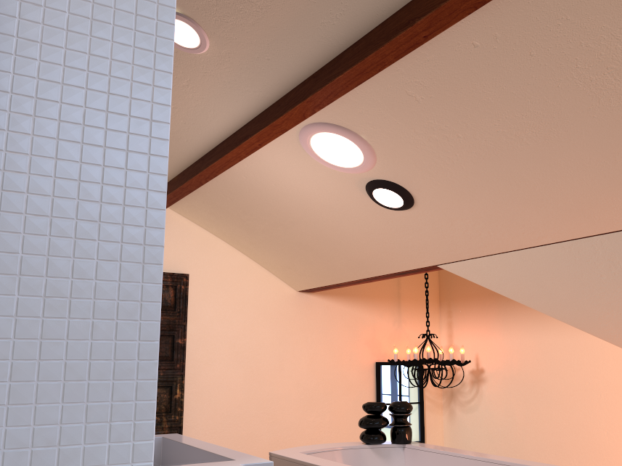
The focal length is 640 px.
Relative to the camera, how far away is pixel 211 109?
2.96 meters

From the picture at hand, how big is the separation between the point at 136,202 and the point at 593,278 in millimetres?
2476

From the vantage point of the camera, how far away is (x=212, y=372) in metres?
4.22

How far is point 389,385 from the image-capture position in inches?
193

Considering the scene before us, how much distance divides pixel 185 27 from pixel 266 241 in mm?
1837

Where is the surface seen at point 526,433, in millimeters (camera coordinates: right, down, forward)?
(1499, 1395, 4386)

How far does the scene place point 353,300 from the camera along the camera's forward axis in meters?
4.88

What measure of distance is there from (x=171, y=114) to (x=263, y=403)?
216 centimetres

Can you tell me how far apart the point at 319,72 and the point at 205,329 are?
2328 mm

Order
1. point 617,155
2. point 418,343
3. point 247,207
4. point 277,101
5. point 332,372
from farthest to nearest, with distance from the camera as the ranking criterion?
point 418,343
point 332,372
point 247,207
point 277,101
point 617,155

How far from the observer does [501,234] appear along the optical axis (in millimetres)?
2857

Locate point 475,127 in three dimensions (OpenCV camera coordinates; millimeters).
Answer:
(597, -384, 2348)

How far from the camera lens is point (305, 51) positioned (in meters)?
2.36

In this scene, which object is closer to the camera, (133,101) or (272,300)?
(133,101)

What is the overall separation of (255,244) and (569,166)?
2.35 m

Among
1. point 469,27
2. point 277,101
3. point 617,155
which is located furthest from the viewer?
point 277,101

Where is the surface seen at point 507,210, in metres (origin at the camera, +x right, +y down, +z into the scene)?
(0.83, -0.09, 2.69)

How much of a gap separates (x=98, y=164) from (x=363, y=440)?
2766mm

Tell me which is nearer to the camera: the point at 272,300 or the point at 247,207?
the point at 247,207

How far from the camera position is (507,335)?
4.62 m

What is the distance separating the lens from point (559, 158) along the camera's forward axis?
2295mm

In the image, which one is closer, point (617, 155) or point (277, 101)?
point (617, 155)

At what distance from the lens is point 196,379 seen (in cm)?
416
